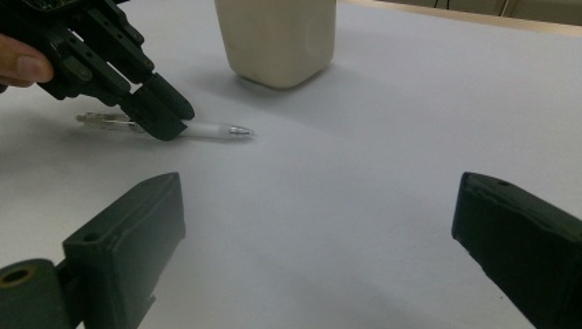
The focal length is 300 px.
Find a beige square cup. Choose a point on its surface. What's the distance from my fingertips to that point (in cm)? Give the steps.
Where the fingertips would meet: at (314, 181), depth ≈ 11.2 cm
Beige square cup: at (277, 30), depth ≈ 21.6 cm
Forward = object depth - fingertip depth = 21.6 - 11.2 = 10.4 cm
Right of the fingertips ≈ -1.8 cm
Down from the fingertips ≈ -10.3 cm
Straight-line distance = √(forward² + right² + down²) = √(10.4² + (-1.8)² + (-10.3)²) = 14.7 cm
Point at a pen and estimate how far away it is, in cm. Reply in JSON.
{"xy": [110, 121], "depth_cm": 22.9}
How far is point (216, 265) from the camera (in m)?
0.144
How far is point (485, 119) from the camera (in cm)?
21.0
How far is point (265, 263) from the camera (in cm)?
14.3
